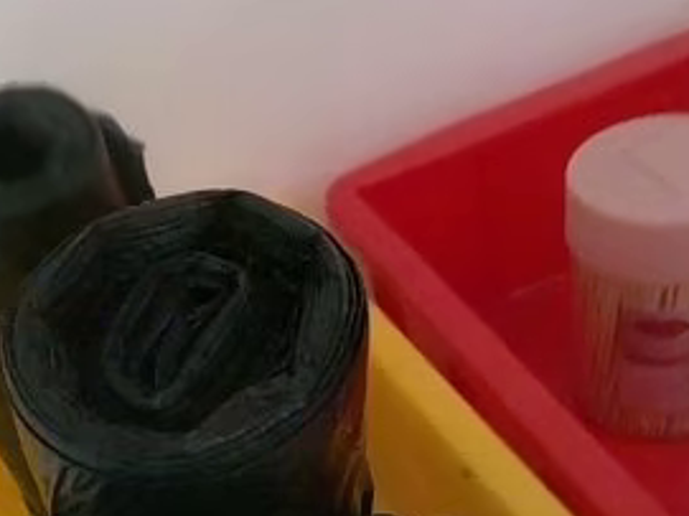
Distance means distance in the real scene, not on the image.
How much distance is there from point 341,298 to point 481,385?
0.438 feet

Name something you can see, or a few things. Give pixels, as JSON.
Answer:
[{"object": "garbage bag", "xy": [181, 357]}]

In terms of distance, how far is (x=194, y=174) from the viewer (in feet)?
1.079

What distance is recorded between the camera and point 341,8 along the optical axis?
33.6 centimetres

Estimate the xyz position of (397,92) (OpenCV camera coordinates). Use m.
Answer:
(0.017, -0.056, 0.362)

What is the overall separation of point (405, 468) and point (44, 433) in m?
0.157

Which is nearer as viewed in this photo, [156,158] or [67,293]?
[67,293]

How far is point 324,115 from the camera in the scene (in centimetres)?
34.8

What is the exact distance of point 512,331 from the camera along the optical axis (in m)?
0.361

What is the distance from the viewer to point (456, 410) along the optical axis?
0.238 meters

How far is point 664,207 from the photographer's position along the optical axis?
27.0 centimetres

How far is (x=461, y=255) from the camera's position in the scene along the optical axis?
1.177 ft

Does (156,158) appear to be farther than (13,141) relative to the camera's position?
Yes

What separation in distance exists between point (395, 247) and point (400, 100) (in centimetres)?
8.5

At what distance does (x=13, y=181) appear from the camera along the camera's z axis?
0.177 meters

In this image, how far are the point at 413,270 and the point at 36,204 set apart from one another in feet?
0.450

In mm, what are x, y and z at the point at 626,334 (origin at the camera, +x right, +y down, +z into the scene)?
(77, 22, 291)
